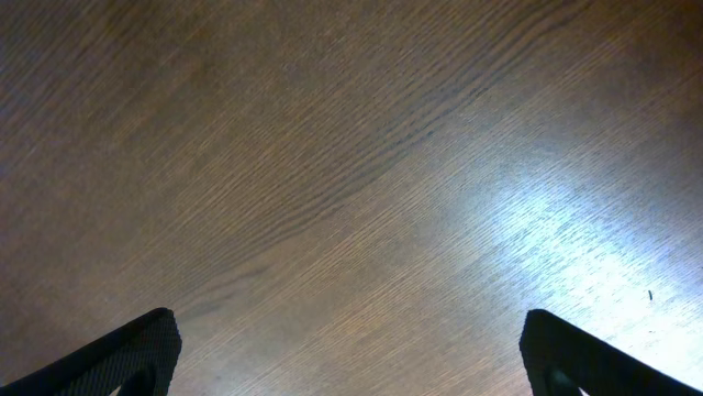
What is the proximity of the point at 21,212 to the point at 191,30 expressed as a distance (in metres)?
0.183

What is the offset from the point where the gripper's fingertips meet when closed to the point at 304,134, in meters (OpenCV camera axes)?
(-0.029, -0.076, 0.145)

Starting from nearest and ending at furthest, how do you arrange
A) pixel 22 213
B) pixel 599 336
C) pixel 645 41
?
pixel 645 41, pixel 22 213, pixel 599 336

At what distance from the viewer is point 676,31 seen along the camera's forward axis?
224 millimetres

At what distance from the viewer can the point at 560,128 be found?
0.792 feet

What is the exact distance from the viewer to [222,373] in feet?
0.992

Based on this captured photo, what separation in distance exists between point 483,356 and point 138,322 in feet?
0.969

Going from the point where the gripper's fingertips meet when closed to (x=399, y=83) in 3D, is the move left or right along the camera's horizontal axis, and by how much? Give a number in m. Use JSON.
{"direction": "right", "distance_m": 0.033}

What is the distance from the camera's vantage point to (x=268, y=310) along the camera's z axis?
283mm

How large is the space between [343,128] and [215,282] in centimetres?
15.3

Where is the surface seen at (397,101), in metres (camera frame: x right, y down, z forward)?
(0.032, -0.062, 0.234)

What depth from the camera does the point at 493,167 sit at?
9.83 inches

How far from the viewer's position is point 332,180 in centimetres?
25.0

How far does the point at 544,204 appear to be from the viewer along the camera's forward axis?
0.259 m

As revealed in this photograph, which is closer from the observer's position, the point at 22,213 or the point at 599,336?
the point at 22,213

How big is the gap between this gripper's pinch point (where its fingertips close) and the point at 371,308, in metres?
0.198

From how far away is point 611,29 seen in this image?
0.223 m

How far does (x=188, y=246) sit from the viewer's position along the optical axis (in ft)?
0.868

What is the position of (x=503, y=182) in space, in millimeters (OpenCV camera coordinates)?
(111, -10, 253)

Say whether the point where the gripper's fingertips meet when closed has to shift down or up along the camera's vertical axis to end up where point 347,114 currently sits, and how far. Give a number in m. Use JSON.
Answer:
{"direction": "up", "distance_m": 0.089}

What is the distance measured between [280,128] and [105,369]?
0.188 metres

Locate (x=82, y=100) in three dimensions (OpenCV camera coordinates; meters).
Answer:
(-0.173, -0.063, 0.230)

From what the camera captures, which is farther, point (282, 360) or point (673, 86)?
point (282, 360)

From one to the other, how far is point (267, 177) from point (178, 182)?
63mm

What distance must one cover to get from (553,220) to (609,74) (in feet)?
0.343

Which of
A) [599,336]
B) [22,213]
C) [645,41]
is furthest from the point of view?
[599,336]

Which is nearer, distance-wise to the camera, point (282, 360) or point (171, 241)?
point (171, 241)
